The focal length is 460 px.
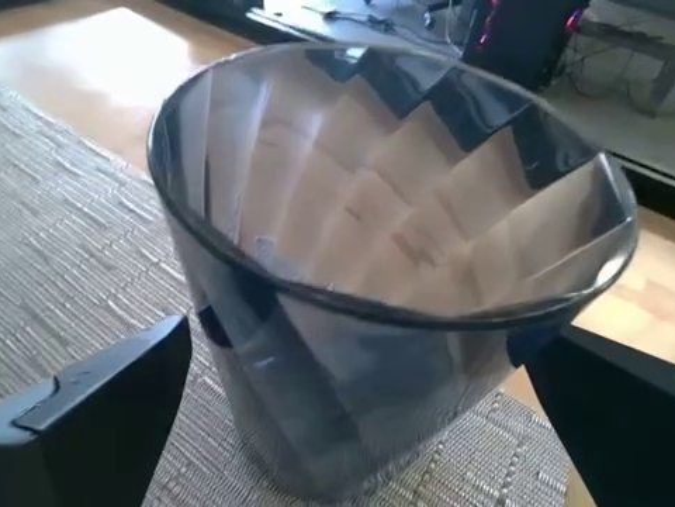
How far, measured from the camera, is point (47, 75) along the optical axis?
13.44 inches

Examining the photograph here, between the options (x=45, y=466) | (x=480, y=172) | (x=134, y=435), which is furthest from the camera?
(x=480, y=172)

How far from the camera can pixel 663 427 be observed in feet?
0.233

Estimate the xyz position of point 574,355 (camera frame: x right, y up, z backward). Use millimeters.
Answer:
(46, -20, -90)

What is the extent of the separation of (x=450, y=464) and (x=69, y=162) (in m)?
0.260

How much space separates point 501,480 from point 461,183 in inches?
4.26

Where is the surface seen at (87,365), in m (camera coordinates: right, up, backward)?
(-0.043, -0.019, -0.076)

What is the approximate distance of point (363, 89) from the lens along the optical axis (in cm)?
12.6

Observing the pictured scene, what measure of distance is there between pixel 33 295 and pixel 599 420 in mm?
213

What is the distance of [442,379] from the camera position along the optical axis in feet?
0.240

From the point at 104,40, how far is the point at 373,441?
44.6 cm

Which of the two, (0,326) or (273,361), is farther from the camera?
(0,326)

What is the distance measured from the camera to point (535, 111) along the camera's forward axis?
10.9 centimetres

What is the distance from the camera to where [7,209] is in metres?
0.231

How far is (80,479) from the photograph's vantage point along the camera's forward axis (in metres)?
0.064

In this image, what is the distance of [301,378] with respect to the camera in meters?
0.078

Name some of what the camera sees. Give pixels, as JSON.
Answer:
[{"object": "glass", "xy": [390, 297]}]

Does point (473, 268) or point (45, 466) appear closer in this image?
point (45, 466)
